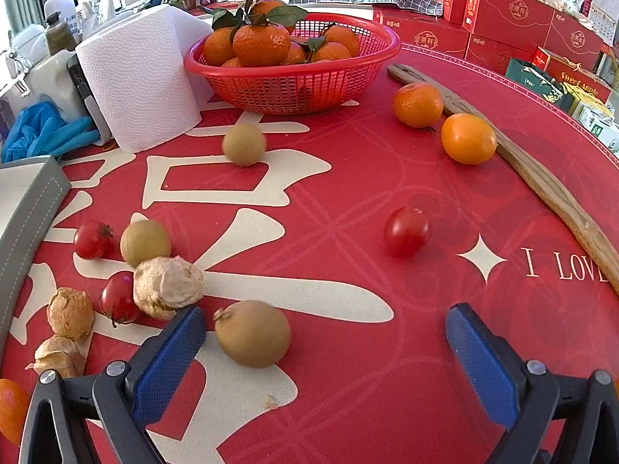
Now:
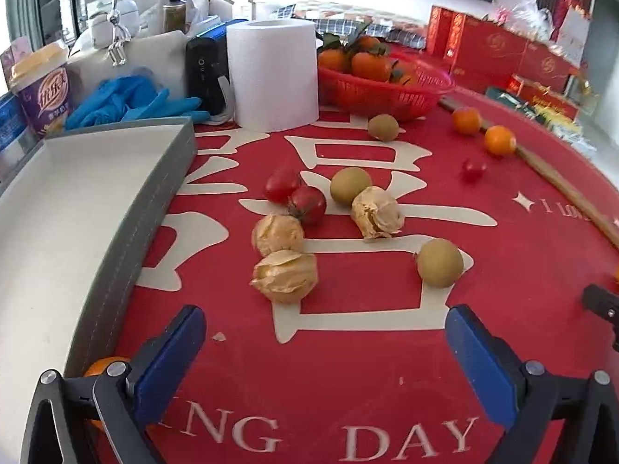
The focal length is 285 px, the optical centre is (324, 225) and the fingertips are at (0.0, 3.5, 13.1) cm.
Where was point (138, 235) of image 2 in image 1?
[2, 291]
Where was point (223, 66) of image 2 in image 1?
[87, 84]
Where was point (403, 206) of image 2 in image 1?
[220, 279]
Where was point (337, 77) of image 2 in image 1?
[203, 70]
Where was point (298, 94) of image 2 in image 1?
[157, 103]
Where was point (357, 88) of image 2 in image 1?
[227, 81]
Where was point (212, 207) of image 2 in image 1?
[57, 260]
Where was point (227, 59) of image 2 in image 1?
[86, 77]
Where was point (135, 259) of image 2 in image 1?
[1, 313]
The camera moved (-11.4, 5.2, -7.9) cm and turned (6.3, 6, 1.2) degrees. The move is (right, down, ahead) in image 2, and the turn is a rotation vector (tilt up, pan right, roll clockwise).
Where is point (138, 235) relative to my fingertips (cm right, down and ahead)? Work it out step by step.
In image 1: (2, 291)
Lens distortion: too large to triangulate
Estimated depth ≈ 14.0 cm
Right of the camera ≈ -10.8 cm
Down from the camera ≈ 0.5 cm
Offset = (right, down, depth) - fingertips = (-10.8, 0.5, 14.0) - (0.0, 3.5, 13.1) = (-10.8, -3.0, 0.9) cm
Between the fingers? no
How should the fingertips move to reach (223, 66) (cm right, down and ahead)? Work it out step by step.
In image 1: (87, 84)
Lens distortion: too large to triangulate
Estimated depth ≈ 22.3 cm
Right of the camera ≈ -9.4 cm
Down from the camera ≈ -14.8 cm
Offset = (right, down, depth) - fingertips = (-9.4, -14.8, 22.3) - (0.0, 3.5, 13.1) = (-9.4, -18.3, 9.2) cm
Between the fingers? no
